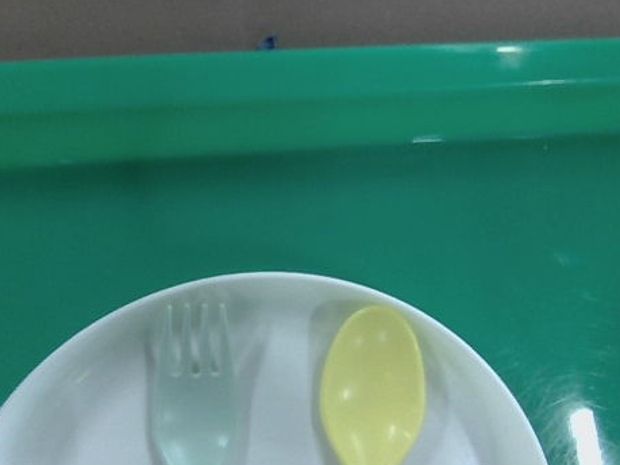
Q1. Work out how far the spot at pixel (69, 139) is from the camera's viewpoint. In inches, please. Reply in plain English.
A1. I'd estimate 7.7in.

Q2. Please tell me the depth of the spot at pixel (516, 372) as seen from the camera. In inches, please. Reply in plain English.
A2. Close to 8.6in.

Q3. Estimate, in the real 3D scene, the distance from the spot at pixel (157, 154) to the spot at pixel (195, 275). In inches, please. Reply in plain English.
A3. They're about 1.6in apart.

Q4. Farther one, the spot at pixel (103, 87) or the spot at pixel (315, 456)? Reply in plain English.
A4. The spot at pixel (315, 456), it's more distant.

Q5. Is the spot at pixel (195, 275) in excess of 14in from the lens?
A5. No

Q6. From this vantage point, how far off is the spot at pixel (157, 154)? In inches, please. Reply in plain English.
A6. 8.0in or so.

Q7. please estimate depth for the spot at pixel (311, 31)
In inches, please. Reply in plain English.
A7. Estimated at 8.4in.

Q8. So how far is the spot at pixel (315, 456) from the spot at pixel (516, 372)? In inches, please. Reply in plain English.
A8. About 3.0in.

